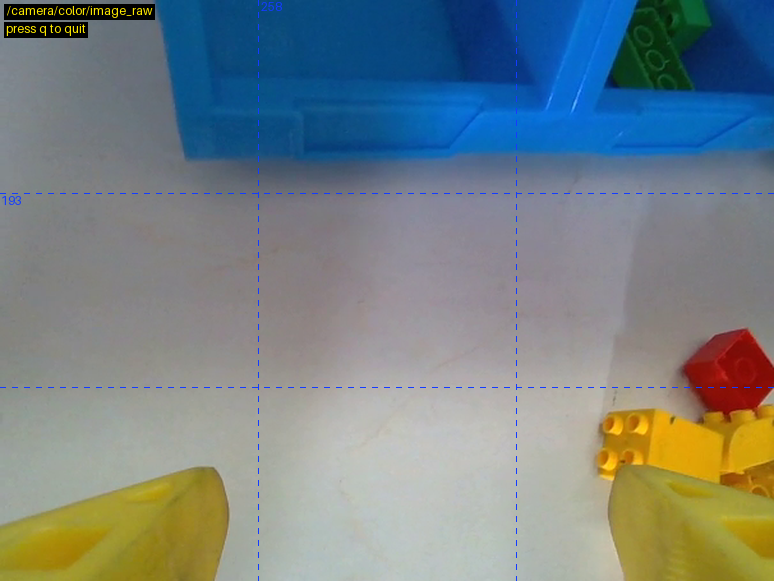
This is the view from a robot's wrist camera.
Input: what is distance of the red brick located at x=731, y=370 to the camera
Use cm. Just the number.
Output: 24.8
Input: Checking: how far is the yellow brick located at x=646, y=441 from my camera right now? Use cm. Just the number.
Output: 21.5
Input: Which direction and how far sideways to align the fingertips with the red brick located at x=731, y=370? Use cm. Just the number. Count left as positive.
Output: -15.8
